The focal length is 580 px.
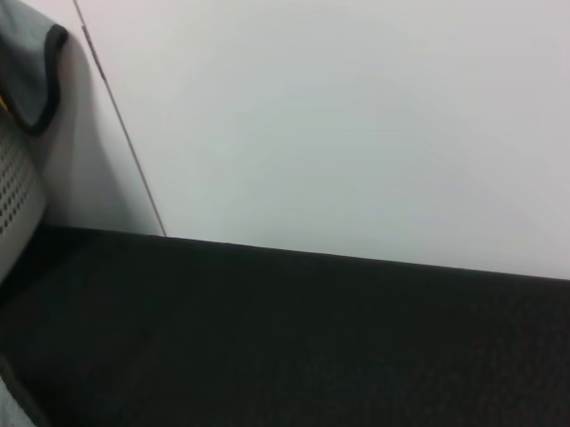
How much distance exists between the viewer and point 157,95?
46.2 cm

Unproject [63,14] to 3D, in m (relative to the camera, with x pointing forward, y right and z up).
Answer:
(0.461, -0.171, 0.154)

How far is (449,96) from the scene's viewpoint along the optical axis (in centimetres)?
35.8

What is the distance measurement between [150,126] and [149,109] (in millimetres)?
15

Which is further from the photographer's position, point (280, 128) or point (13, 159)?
point (13, 159)

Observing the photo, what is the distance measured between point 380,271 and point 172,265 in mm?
159

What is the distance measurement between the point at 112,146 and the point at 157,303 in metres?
0.179

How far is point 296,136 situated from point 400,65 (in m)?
0.096

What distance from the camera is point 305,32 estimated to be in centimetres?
37.7

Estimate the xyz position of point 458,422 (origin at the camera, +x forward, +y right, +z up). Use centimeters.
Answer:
(26.5, 7.9, -9.5)

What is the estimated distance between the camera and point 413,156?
390mm

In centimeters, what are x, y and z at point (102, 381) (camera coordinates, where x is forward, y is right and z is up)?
(34.0, -10.5, -9.7)

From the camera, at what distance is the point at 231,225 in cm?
50.5

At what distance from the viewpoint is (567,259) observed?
38.0 centimetres

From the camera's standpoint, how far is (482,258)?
41.0cm

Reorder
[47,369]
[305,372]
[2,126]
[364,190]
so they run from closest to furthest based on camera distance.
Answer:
[305,372], [47,369], [364,190], [2,126]

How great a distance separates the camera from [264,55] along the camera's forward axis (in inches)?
15.74

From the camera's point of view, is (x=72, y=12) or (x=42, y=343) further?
(x=72, y=12)

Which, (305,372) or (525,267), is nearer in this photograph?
(305,372)

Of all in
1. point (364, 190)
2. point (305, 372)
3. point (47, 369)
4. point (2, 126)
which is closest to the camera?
point (305, 372)

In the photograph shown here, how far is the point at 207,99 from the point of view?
442 mm

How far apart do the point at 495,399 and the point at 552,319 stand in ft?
0.215

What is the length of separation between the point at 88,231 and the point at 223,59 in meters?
0.213
